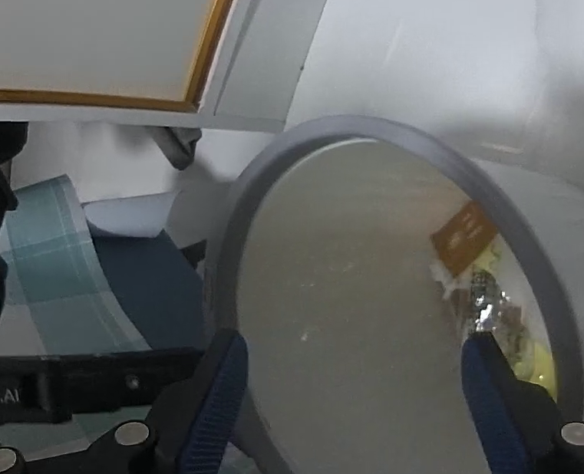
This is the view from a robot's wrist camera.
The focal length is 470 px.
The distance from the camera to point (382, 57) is 0.45 meters.
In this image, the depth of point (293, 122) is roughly 0.55 meters.
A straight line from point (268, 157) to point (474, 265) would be 0.19 meters long.
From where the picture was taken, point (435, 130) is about 0.42 meters away.
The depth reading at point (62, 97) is 0.38 meters.
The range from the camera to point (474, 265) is 0.33 meters.
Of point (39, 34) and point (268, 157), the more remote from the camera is point (39, 34).
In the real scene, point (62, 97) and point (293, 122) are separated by 0.27 meters, point to point.
